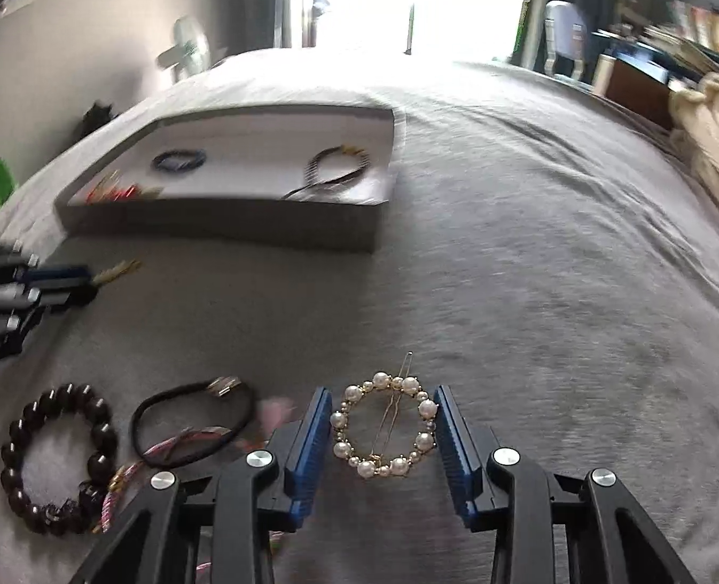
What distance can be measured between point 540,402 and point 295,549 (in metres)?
0.12

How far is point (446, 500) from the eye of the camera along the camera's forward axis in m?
0.10

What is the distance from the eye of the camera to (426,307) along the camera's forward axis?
6.50 inches

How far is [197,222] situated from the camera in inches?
7.52

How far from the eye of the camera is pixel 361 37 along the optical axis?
2.39 meters

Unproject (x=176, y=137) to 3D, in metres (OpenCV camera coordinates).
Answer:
(-0.228, -0.194, 0.330)

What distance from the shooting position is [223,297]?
0.17 m

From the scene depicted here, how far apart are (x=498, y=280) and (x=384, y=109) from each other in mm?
222

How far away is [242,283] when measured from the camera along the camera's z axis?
0.577 feet

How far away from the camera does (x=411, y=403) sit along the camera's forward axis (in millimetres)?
129

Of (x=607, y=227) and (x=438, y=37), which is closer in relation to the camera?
(x=607, y=227)

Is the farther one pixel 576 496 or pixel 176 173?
pixel 176 173

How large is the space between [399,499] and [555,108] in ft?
2.55

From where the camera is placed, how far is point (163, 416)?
4.76 inches

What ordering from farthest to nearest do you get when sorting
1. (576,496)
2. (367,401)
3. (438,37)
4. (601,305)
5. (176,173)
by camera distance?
(438,37) → (176,173) → (601,305) → (367,401) → (576,496)

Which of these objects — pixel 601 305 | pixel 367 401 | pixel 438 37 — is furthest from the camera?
pixel 438 37

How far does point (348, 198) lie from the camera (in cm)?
23.6

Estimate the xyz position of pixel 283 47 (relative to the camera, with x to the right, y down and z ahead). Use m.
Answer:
(-0.602, -1.868, 1.941)

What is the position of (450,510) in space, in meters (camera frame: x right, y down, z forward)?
(0.033, 0.081, 0.099)

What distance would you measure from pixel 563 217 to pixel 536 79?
783 mm

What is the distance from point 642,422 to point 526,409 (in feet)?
0.26

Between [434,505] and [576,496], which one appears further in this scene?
[434,505]
